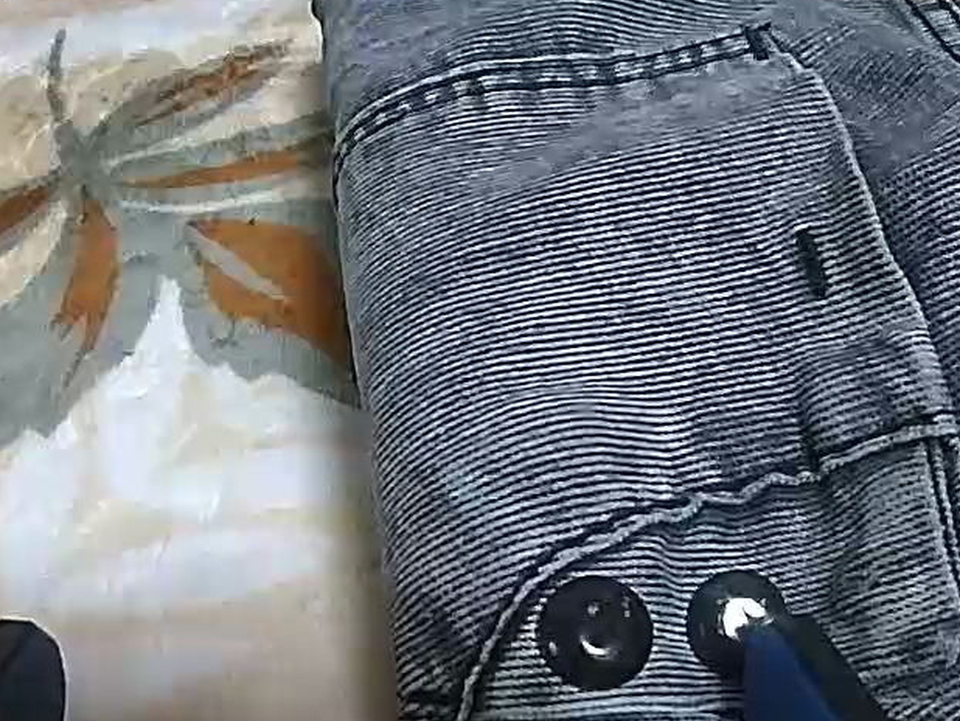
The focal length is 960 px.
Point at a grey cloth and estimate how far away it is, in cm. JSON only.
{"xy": [926, 311], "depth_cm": 12.5}
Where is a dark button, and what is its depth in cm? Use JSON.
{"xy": [598, 634], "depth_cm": 11.1}
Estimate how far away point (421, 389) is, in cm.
13.6
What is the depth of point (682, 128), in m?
0.148
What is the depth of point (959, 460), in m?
0.113
